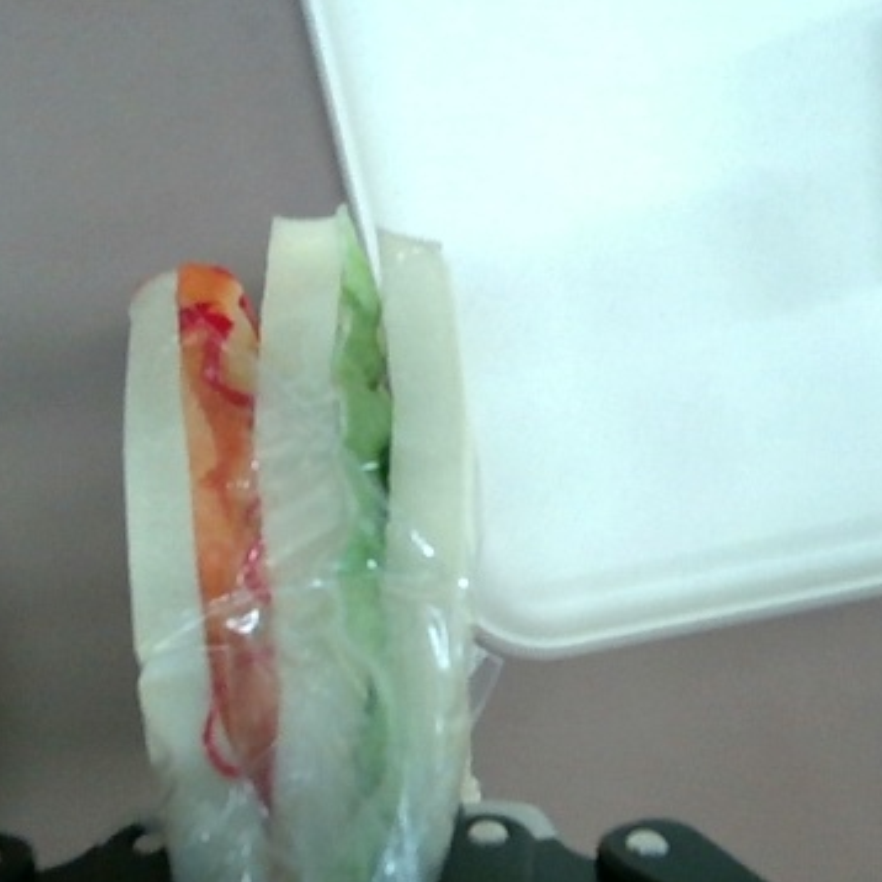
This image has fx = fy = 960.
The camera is 29.4 cm above the work surface.
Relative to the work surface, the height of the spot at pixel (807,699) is 0.0 cm.
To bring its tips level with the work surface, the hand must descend 15.3 cm.
